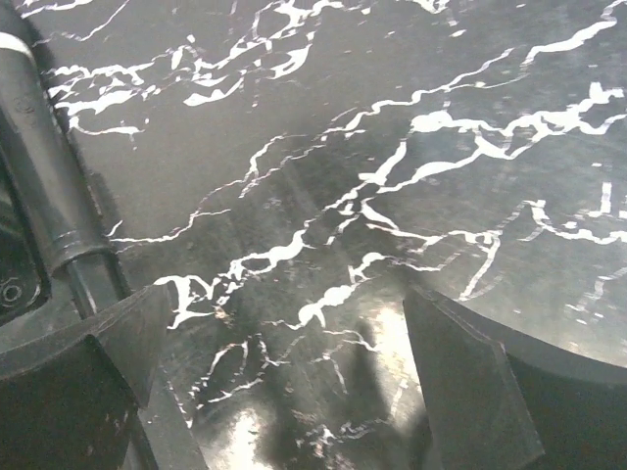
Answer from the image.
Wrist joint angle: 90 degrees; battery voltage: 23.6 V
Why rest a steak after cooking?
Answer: Resting lets the meat hold on to more of its juices when it is cut.
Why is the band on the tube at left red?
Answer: The band on the tube at left is white, not red.
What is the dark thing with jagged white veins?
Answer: A marble-look surface
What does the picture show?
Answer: A robot's gripper is over a shiny black marble-look surface, with a dark tube-shaped object lying at the left.
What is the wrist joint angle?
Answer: 90 degrees
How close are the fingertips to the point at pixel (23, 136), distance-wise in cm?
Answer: 17.2 centimeters
